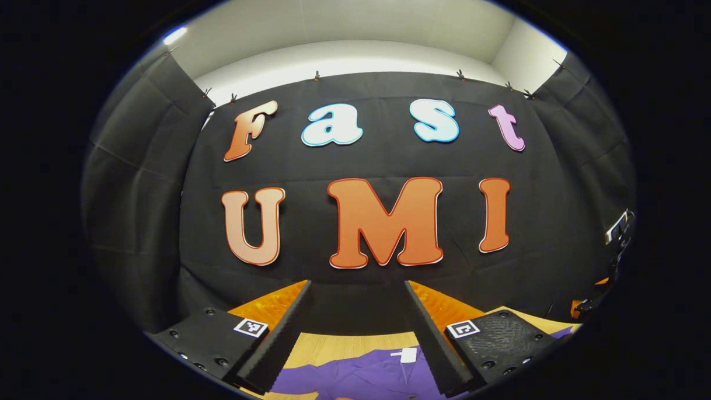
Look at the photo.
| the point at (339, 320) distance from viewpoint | 59cm |
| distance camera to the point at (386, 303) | 60cm |
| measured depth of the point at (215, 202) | 73cm |
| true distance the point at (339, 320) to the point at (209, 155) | 119cm |
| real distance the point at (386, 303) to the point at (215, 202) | 92cm |
